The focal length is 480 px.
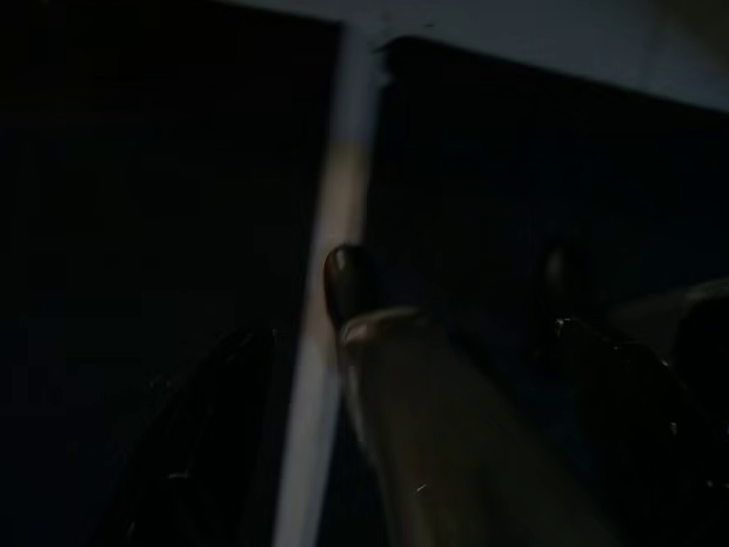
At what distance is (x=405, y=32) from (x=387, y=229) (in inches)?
9.41

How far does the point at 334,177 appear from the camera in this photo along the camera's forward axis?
58.5 centimetres

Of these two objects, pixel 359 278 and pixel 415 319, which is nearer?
pixel 415 319

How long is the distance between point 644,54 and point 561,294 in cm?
34.1

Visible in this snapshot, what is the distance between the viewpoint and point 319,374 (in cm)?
61.6

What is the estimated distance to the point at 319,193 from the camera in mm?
587

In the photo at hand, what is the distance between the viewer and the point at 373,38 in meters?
0.568

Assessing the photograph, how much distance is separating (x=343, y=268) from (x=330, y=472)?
272mm

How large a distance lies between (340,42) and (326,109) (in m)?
0.081

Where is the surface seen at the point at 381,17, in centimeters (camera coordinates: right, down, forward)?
(2.1, -30.8, 56.7)

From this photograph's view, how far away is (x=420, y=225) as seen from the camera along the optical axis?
0.599m

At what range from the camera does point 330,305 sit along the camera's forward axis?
1.987 feet

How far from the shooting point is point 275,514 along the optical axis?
630mm

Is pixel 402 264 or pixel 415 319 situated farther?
pixel 402 264

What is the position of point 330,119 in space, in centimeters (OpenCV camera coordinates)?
(-4.0, -18.7, 57.6)

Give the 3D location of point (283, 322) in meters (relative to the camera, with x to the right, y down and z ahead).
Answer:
(-0.101, 0.062, 0.605)

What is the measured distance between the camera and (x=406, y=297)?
0.610 metres

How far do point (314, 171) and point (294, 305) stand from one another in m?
0.168

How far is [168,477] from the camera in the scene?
7.0 cm

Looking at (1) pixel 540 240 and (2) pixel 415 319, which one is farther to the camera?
(1) pixel 540 240

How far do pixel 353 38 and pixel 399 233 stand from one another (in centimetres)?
24.1
